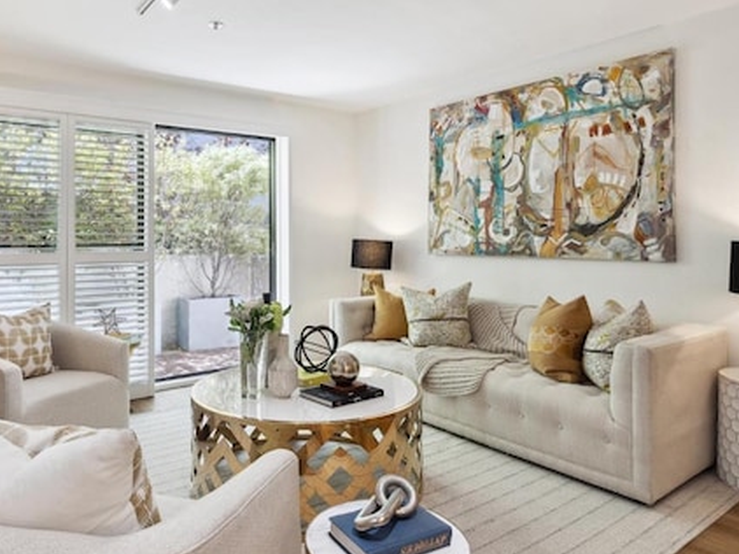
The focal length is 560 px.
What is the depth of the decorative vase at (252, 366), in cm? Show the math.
Edges: (251, 339), (249, 398)
Real size ≈ 28.7 cm
Size in pixels = √((251 - 249)² + (398 - 339)²) = 59 px
Distance = focal length × real size / size in pixels = 560 × 28.7 / 59 = 272.4 cm
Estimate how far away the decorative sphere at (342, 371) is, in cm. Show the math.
Edges: (344, 350), (344, 387)
Real size ≈ 17.6 cm
Size in pixels = 387 - 350 = 37 px
Distance = focal length × real size / size in pixels = 560 × 17.6 / 37 = 266.4 cm
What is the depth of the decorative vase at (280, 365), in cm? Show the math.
Edges: (282, 333), (281, 398)
Real size ≈ 31.0 cm
Size in pixels = √((282 - 281)² + (398 - 333)²) = 65 px
Distance = focal length × real size / size in pixels = 560 × 31.0 / 65 = 267.1 cm
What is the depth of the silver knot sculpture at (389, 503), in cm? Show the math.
Edges: (400, 475), (365, 532)
Real size ≈ 17.1 cm
Size in pixels = √((400 - 365)² + (532 - 475)²) = 67 px
Distance = focal length × real size / size in pixels = 560 × 17.1 / 67 = 142.9 cm
